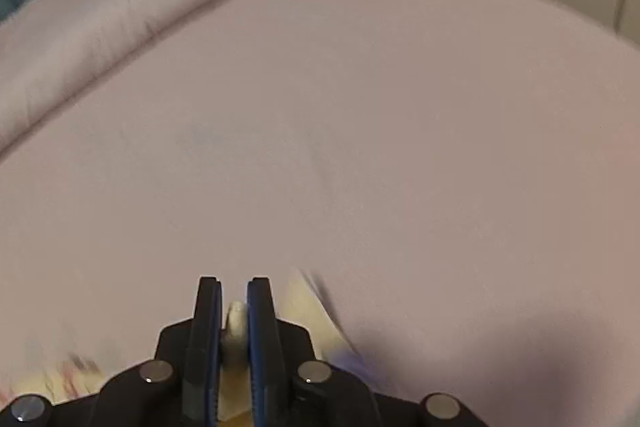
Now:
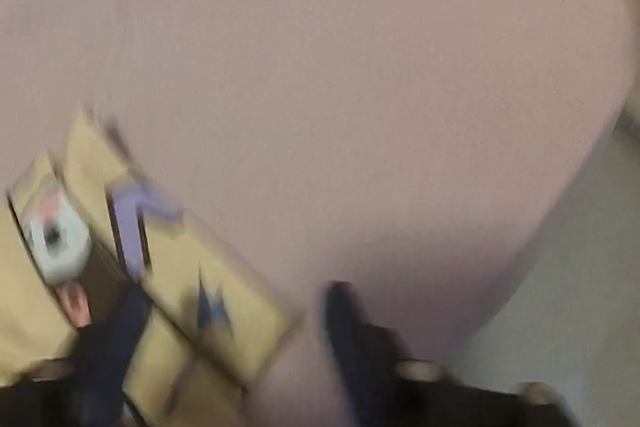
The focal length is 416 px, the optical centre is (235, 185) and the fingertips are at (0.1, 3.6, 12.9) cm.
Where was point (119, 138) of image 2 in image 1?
[330, 302]
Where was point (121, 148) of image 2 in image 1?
[332, 312]
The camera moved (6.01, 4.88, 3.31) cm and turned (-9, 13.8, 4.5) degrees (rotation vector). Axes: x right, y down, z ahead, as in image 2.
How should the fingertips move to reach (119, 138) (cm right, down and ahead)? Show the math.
Same point in image 1: (330, 302)
Lens distortion: small
Without the rotation = (330, 302) rotated by (9, -13.8, -4.5) degrees = (233, 228)
Disparity in x = 233 - 119 = 114 px
Pixels from centre = 233 - 235 = -2 px
Depth = (focal length * move right - pixels from centre * move ahead) / disparity = (416 * 6.01 - (-2) * 3.31) / 114 = (2500.16 - (-6.62)) / 114 = 2506.78 / 114 = 22.0 cm
Right of the camera: about -6.3 cm
Down from the camera: about -2.6 cm
Offset = (right, down, depth) - fingertips = (-6.3, -2.6, 22.0) - (0.1, 3.6, 12.9) = (-6.4, -6.2, 9.1) cm
Would closing now pinch that exact spot? no
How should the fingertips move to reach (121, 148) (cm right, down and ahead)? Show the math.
Same point in image 1: (332, 312)
Lens distortion: small
Without the rotation = (332, 312) rotated by (9, -13.8, -4.5) degrees = (235, 237)
Disparity in x = 235 - 121 = 114 px
Pixels from centre = 235 - 235 = 0 px
Depth = (focal length * move right - pixels from centre * move ahead) / disparity = (416 * 6.01 - 0 * 3.31) / 114 = (2500.16 - 0) / 114 = 2500.16 / 114 = 21.9 cm
Right of the camera = (x - centre x) * depth / focal length = (121 - 235) * 21.9 / 416 = -6.0 cm
Down from the camera = (y - centre y) * depth / focal length = (148 - 185) * 21.9 / 416 = -1.9 cm
Offset = (right, down, depth) - fingertips = (-6.0, -1.9, 21.9) - (0.1, 3.6, 12.9) = (-6.1, -5.5, 9.0) cm
Would closing now pinch that exact spot? no
